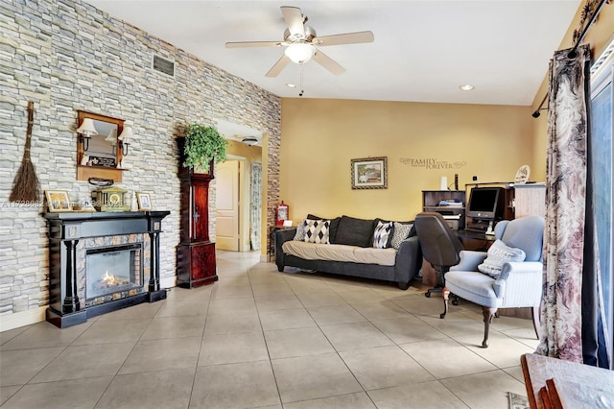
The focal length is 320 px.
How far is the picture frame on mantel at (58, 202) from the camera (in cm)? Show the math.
Opposite edges: (45, 200), (70, 201)
Physical size ≈ 24.1 cm
Size in pixels = sqrt((70 - 45)^2 + (201 - 200)^2) = 25 px
Distance = focal length * physical size / size in pixels = 320 * 24.1 / 25 = 308.5 cm
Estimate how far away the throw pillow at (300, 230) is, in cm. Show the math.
Opposite edges: (303, 220), (301, 241)
Physical size ≈ 37.3 cm
Size in pixels = sqrt((303 - 301)^2 + (241 - 220)^2) = 21 px
Distance = focal length * physical size / size in pixels = 320 * 37.3 / 21 = 568.4 cm
